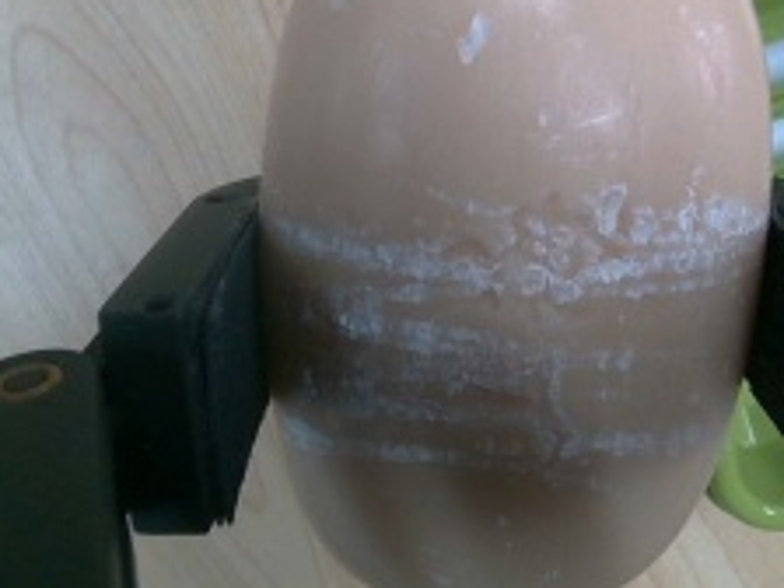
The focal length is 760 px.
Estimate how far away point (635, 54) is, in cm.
7.2
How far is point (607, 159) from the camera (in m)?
0.073
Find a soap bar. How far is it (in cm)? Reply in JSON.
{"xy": [516, 162], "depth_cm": 7.2}
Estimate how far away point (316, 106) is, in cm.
7.7
